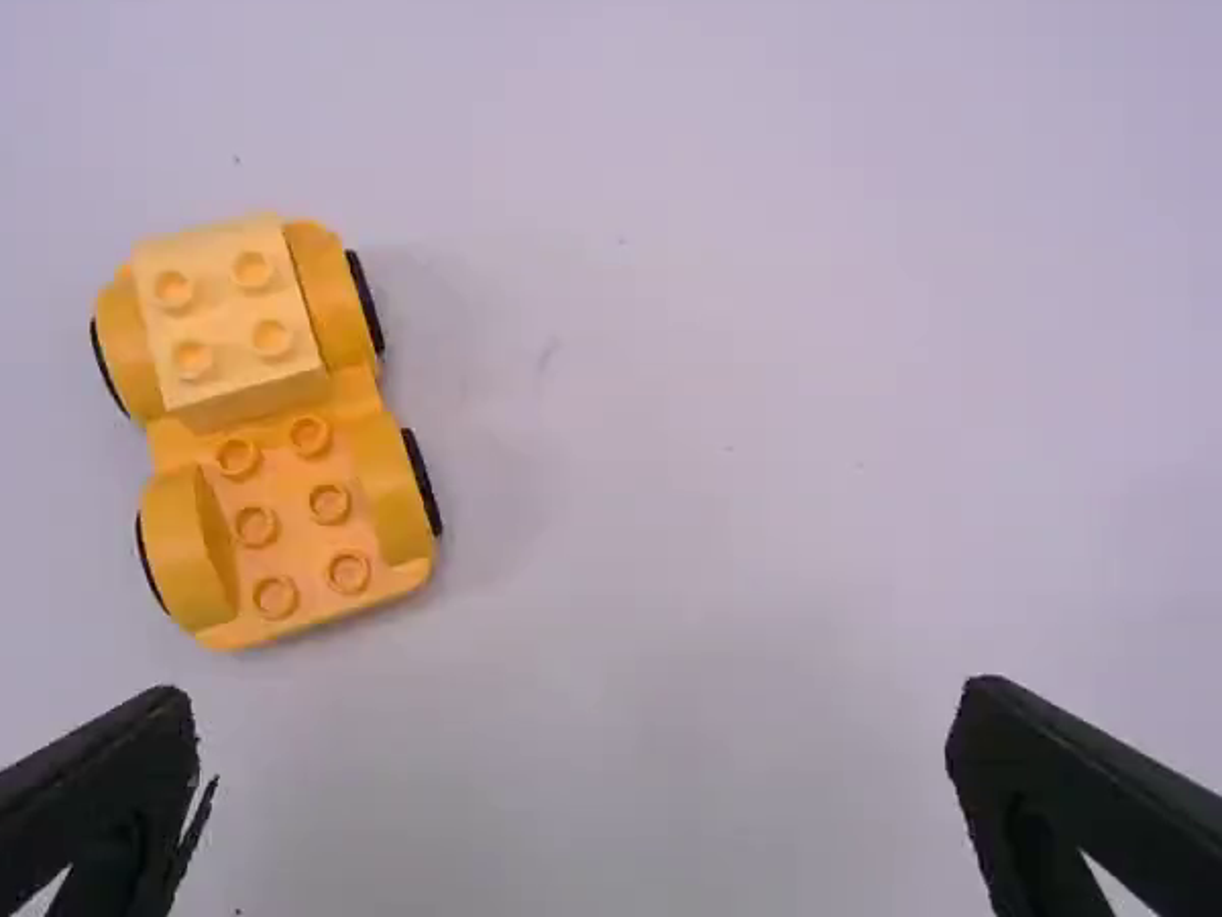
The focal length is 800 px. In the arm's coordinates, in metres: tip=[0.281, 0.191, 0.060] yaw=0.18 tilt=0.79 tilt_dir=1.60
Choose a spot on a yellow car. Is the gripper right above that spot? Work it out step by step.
Yellow car: at (288, 518)
Where the gripper would land: (520, 720)
Error right in the picture ≈ -0.052 m
Error up in the picture ≈ 0.042 m
Picture right, in the arm's axes = (cos(yaw), sin(yaw)) = (cos(0.18), sin(0.18)) = (0.984, 0.179)
Picture up, in the arm's axes = (-sin(yaw), cos(yaw)) = (-0.179, 0.984)
Move = error right · picture right + error up · picture up = -0.052 · (0.984, 0.179) + 0.042 · (-0.179, 0.984) = (-0.059, 0.032) m
New position = tip + move = (0.281, 0.191) + (-0.059, 0.032) = (0.222, 0.223) m
Length of the move = √((-0.059)² + 0.032²) = 0.067 m
Lined up (within 0.02 m)? 0.067 ≥ 0.02, so no
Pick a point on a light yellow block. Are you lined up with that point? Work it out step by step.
Light yellow block: at (229, 327)
Where the gripper would land: (520, 720)
Error right in the picture ≈ -0.064 m
Error up in the picture ≈ 0.079 m
Picture right, in the arm's axes = (cos(yaw), sin(yaw)) = (cos(0.18), sin(0.18)) = (0.984, 0.179)
Picture up, in the arm's axes = (-sin(yaw), cos(yaw)) = (-0.179, 0.984)
Move = error right · picture right + error up · picture up = -0.064 · (0.984, 0.179) + 0.079 · (-0.179, 0.984) = (-0.077, 0.066) m
New position = tip + move = (0.281, 0.191) + (-0.077, 0.066) = (0.204, 0.257) m
Length of the move = √((-0.077)² + 0.066²) = 0.101 m
Lined up (within 0.02 m)? 0.101 ≥ 0.02, so no
